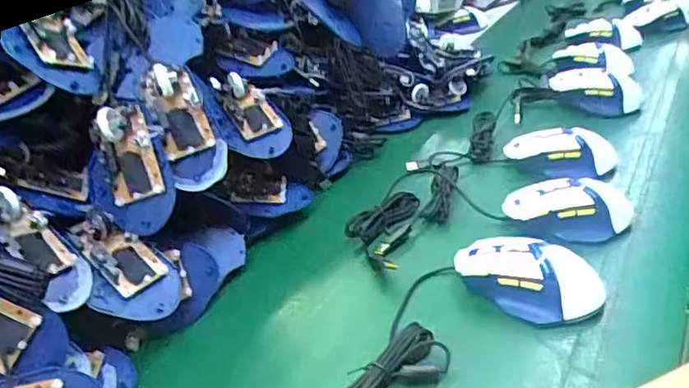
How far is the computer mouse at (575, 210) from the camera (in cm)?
58.1
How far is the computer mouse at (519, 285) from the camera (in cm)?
49.6
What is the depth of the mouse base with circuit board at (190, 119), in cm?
50.4
